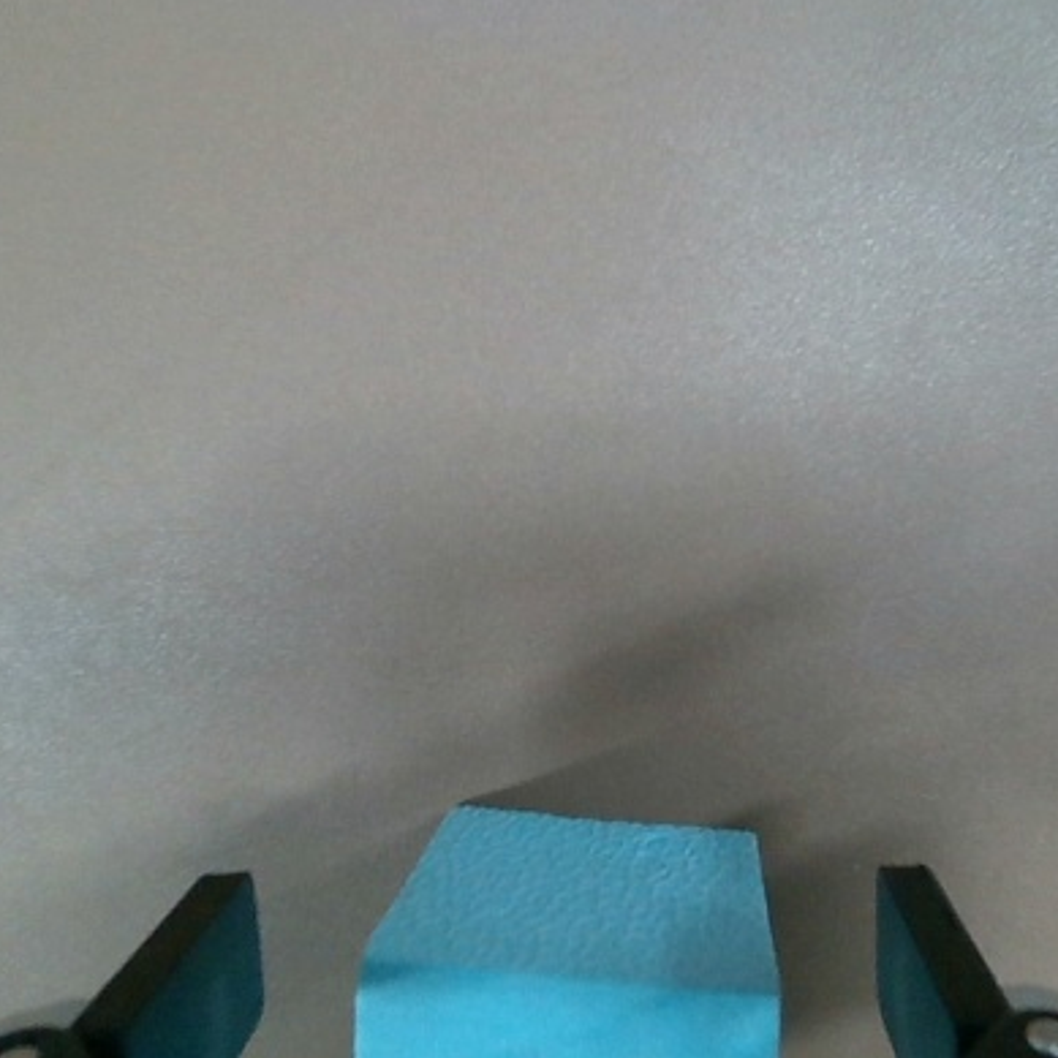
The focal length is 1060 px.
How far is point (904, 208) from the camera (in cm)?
18.5
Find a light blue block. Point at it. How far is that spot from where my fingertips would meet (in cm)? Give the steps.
Where the fingertips would meet: pixel (571, 882), depth ≈ 16.4 cm
Light blue block: pixel (569, 977), depth ≈ 13.7 cm
Ahead = object depth - fingertip depth = 13.7 - 16.4 = -2.7 cm
Right of the fingertips ≈ 0.2 cm
Down from the fingertips ≈ 0.3 cm
Straight-line distance = sqrt(ahead^2 + right^2 + down^2) = sqrt((-2.7)^2 + 0.2^2 + 0.3^2) = 2.7 cm
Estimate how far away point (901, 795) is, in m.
0.194
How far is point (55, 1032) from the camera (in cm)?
10.8
